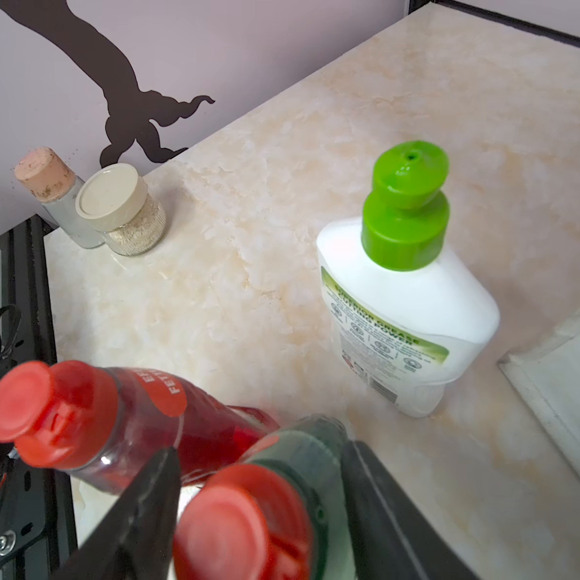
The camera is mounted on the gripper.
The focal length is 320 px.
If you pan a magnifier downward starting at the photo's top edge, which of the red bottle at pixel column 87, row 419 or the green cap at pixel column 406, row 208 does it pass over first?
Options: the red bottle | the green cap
the green cap
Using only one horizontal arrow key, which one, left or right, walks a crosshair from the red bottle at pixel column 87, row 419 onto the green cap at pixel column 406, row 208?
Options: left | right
right
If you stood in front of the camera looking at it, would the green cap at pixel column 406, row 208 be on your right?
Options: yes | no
no
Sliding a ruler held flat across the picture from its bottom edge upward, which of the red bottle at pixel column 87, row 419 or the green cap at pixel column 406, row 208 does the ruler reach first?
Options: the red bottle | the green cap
the red bottle
